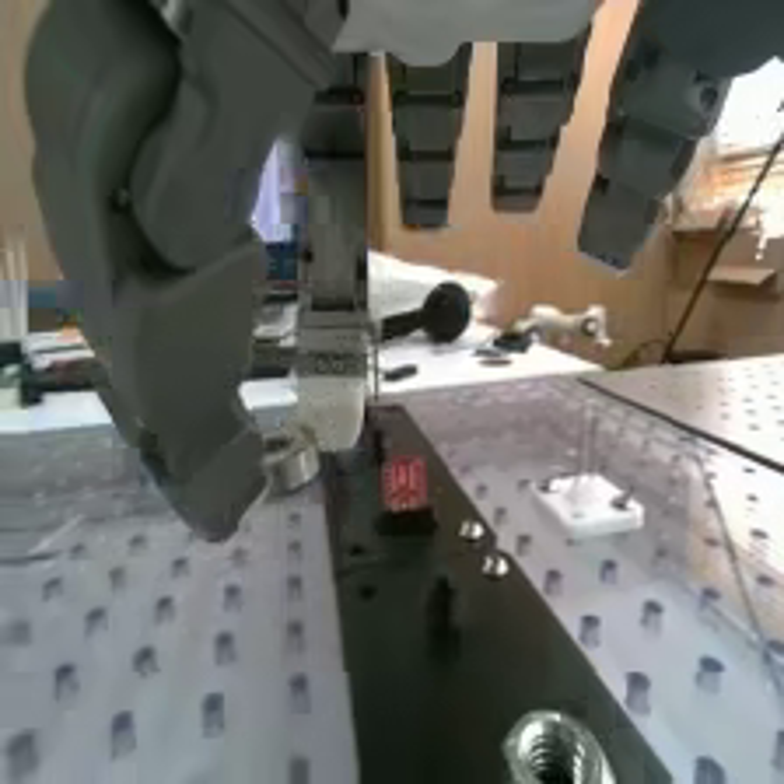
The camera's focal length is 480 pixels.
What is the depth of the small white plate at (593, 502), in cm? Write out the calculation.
Physical size: about 4.3 cm
Edges: (546, 508), (636, 497)
Size in the image = sqrt((636 - 546)^2 + (508 - 497)^2) = 91 px
Distance = focal length * physical size / size in the image = 480 * 4.3 / 91 = 22.7 cm
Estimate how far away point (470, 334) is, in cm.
112.7
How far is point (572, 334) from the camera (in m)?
2.758
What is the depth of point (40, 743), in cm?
13.1
